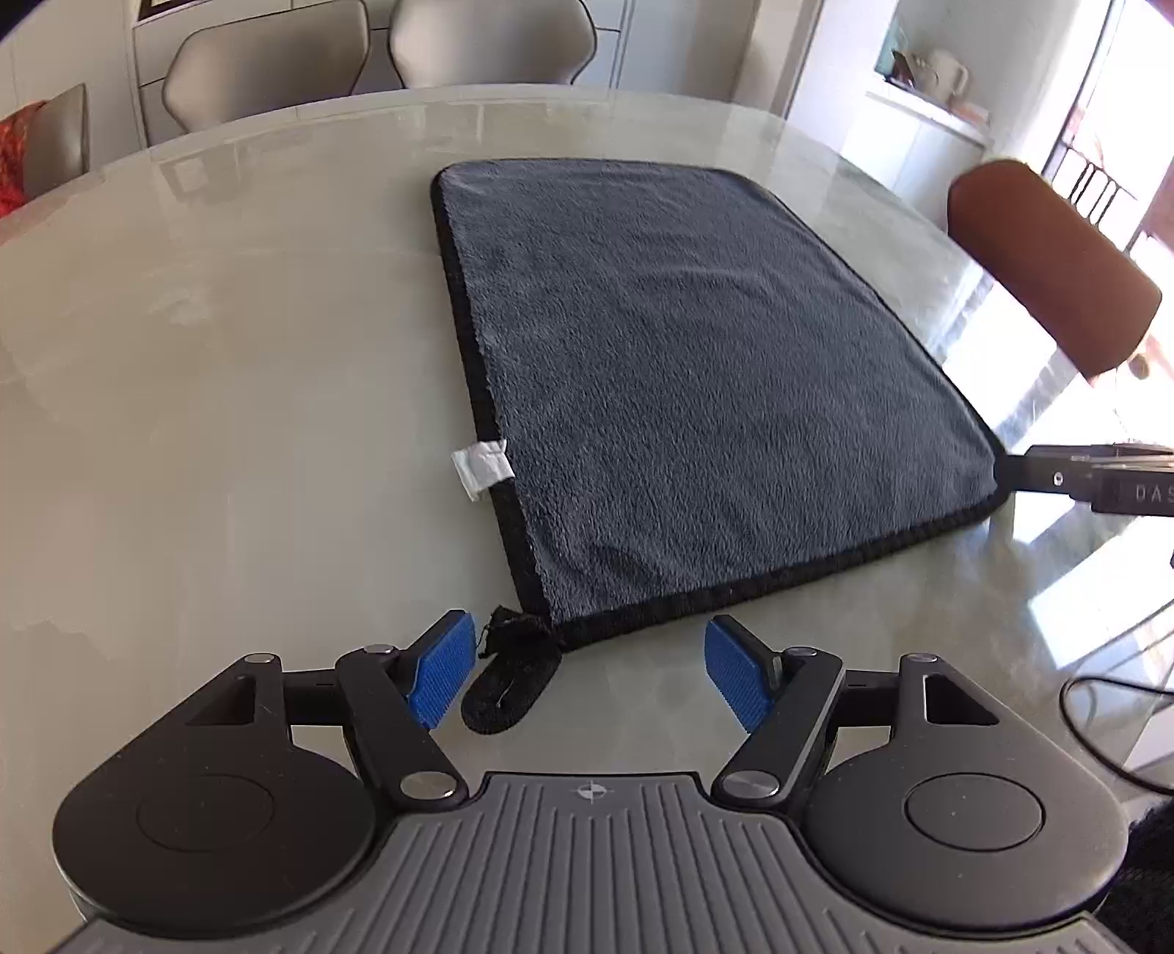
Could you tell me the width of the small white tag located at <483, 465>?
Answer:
0.7 in
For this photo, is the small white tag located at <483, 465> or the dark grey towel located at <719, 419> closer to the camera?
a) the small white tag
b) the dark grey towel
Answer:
a
